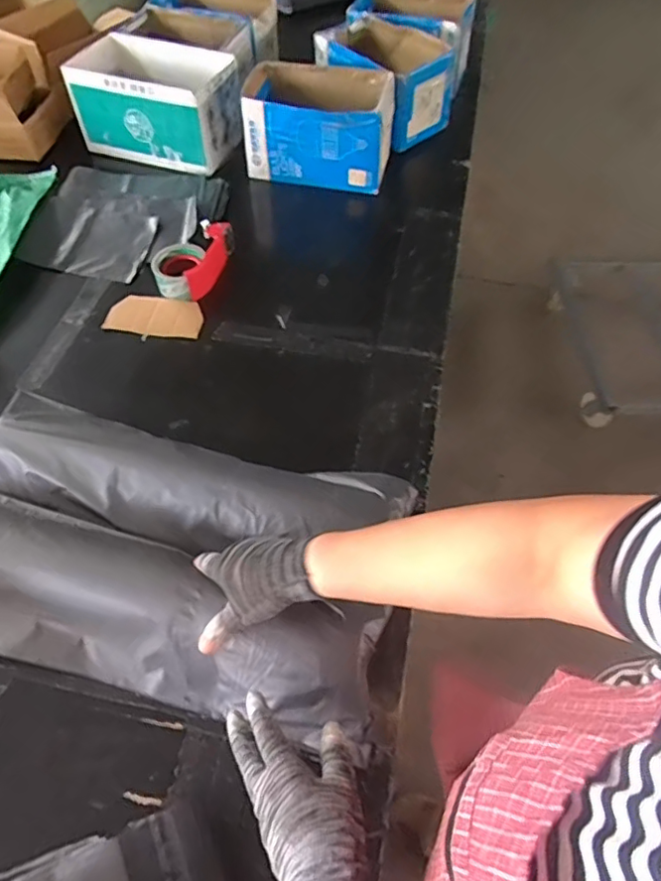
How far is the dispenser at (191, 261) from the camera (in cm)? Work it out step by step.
Endpoints: (158, 290), (233, 239)
Actual size ≈ 15.9 cm
Size in pixels = √((233 − 158)² + (290 − 239)²) = 91 px
Focal length ≈ 560 px
Depth = focal length × actual size ÷ size in pixels = 560 × 15.9 ÷ 91 = 97.8 cm
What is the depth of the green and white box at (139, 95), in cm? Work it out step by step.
Endpoints: (64, 86), (241, 119)
Actual size ≈ 37.4 cm
Size in pixels = √((241 − 64)² + (119 − 86)²) = 180 px
Depth = focal length × actual size ÷ size in pixels = 560 × 37.4 ÷ 180 = 116.4 cm
